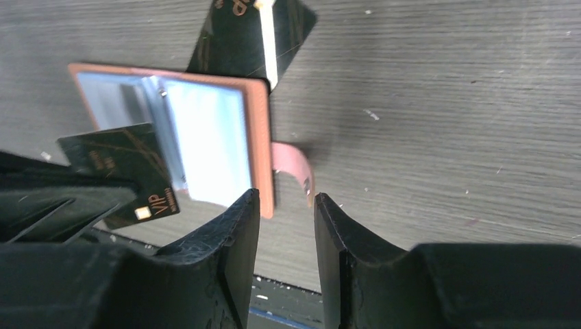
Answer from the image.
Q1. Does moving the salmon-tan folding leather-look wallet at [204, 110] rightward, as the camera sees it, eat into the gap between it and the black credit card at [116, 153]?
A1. no

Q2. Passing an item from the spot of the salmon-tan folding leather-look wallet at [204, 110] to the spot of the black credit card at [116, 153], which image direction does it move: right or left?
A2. left

